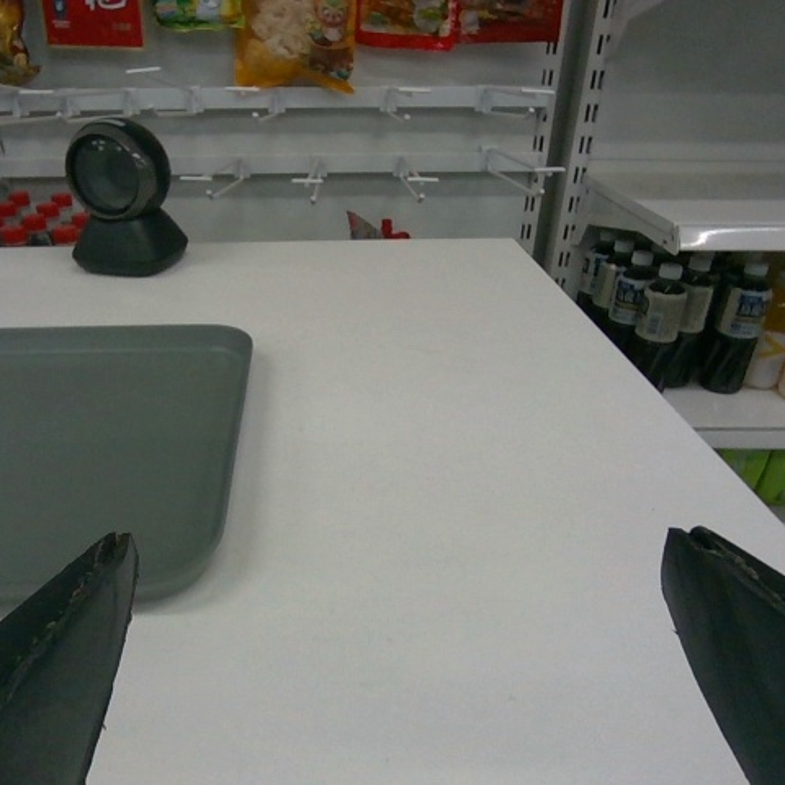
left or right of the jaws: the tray left
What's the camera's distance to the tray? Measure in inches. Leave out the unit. 16.1
